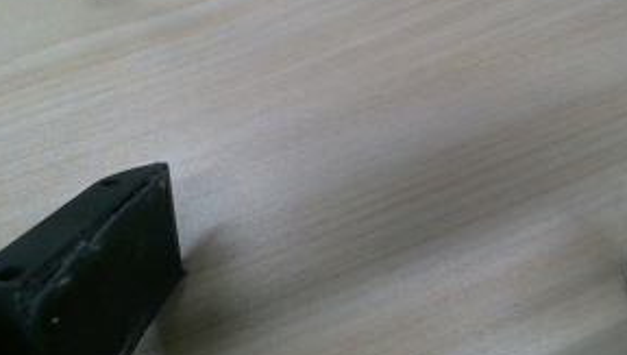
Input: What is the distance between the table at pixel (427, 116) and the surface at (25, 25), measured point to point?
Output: 11.4 cm
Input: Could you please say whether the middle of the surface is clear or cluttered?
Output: Clear
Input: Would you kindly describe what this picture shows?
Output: A black gripper finger with small holes reaches in from the lower left over a pale, wood-grained surface that is otherwise mostly bare.
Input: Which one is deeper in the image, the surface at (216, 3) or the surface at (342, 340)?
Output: The surface at (216, 3)
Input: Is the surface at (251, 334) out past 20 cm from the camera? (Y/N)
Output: N
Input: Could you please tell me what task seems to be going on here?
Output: No clear task; nothing being handled
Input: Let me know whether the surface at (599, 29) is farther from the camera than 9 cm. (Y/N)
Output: Y
